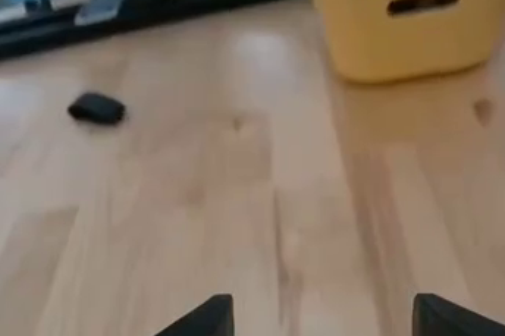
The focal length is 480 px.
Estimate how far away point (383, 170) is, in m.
0.298
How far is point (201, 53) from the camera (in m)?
0.458
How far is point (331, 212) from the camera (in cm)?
28.4
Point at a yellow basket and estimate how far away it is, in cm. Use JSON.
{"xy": [414, 25], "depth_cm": 32.0}
